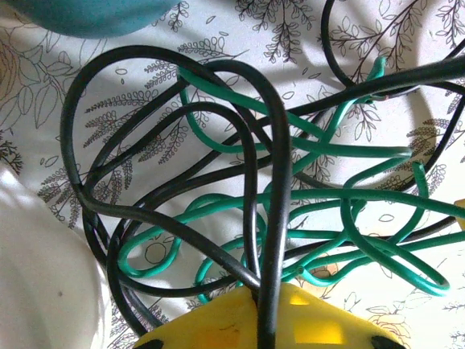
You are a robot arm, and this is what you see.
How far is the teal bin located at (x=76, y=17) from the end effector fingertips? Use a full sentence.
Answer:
The straight-line distance between the gripper tips and the teal bin located at (x=76, y=17) is 0.110 metres.
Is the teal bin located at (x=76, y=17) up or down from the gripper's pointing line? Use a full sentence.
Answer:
To aim directly at the teal bin located at (x=76, y=17), the end effector must shift, in its own frame, up.
